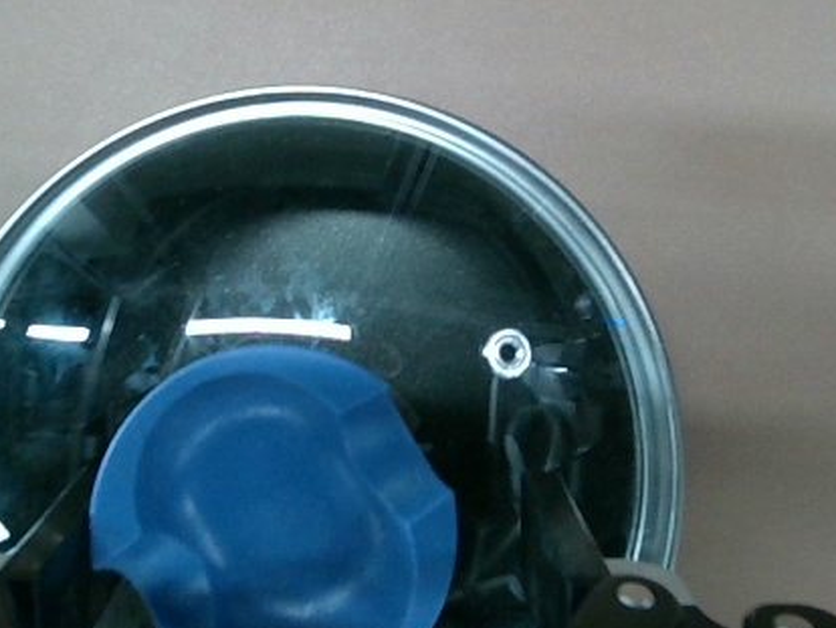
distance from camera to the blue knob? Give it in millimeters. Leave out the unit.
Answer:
134
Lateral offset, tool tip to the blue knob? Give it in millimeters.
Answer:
6 left
